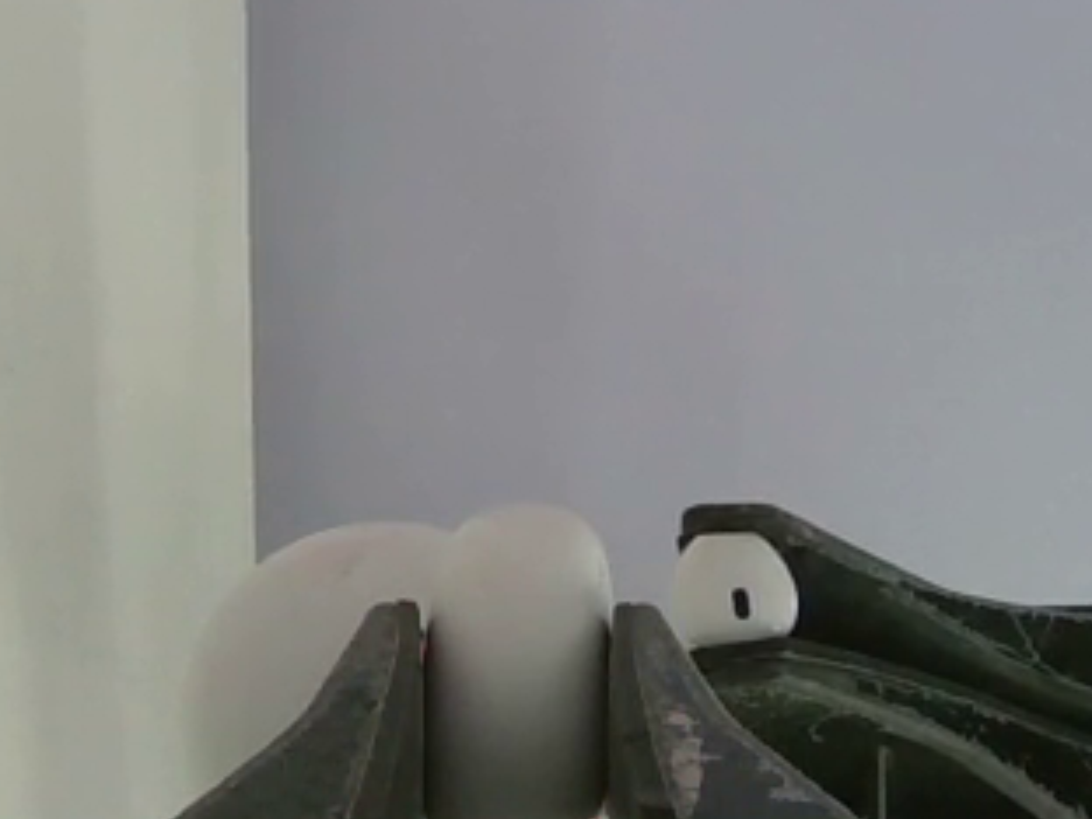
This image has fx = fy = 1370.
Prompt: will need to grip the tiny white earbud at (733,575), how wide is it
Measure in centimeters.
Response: 1.5

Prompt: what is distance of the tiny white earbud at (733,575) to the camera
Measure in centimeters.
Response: 17.0

